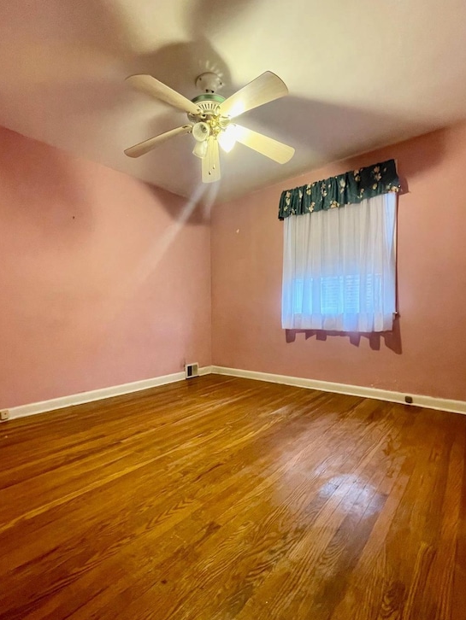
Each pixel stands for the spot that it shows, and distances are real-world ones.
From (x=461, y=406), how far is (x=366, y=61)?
2.53 metres

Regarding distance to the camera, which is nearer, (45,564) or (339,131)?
(45,564)

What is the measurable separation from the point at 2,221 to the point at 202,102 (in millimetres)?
1785

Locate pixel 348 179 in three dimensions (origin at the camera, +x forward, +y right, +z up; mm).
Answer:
(3012, 1097, 1237)

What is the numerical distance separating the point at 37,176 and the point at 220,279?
2.24m

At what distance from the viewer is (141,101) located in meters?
2.09

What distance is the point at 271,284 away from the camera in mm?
3634

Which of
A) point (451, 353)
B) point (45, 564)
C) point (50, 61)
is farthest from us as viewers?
point (451, 353)

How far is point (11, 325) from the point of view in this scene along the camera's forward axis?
7.88ft

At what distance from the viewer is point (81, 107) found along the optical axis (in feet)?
7.13

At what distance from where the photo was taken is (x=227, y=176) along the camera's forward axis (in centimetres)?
332

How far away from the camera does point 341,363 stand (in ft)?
10.2

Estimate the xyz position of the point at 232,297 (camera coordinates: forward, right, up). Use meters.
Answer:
(3.98, -0.02, 0.15)

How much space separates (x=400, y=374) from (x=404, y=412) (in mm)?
407

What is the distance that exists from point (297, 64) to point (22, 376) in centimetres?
295

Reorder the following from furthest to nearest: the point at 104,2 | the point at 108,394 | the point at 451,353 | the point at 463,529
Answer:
the point at 108,394 → the point at 451,353 → the point at 104,2 → the point at 463,529

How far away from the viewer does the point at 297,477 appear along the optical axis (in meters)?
1.51

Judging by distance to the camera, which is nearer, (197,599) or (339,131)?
(197,599)

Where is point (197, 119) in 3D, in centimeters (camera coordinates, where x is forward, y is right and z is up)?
(198, -23, 120)

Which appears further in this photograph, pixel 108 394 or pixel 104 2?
pixel 108 394

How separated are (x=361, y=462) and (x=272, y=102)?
2.39 meters

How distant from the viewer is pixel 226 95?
6.95ft

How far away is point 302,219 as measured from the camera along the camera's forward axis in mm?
3347
